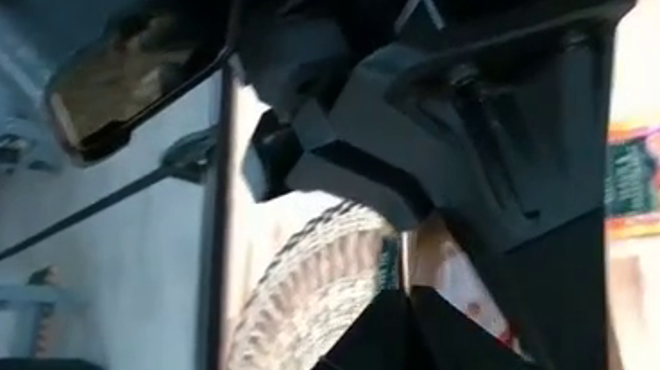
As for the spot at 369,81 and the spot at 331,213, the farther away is the spot at 331,213.
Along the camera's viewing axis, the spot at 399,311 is 9.3 cm out.
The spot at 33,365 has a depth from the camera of 248.7 cm.
